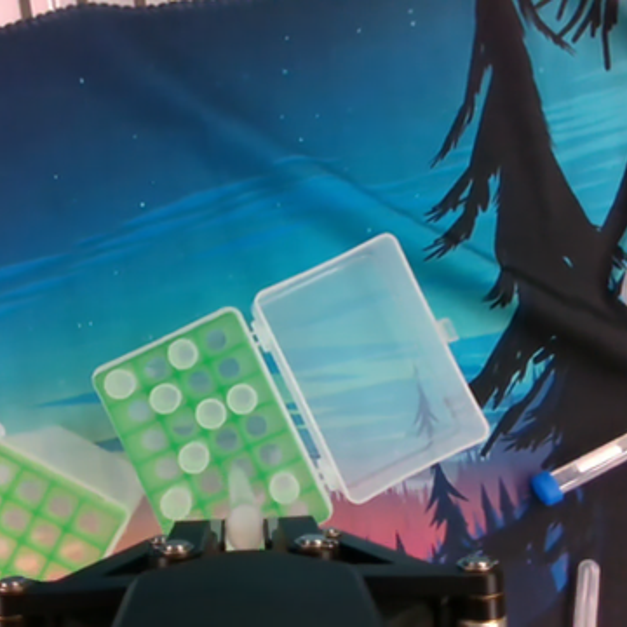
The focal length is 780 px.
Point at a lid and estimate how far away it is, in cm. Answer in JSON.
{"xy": [347, 331], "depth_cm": 54.8}
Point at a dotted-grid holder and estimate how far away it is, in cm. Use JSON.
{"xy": [188, 394], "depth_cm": 41.1}
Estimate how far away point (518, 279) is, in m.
0.538
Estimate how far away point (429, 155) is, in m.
0.550
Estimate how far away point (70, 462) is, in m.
0.547
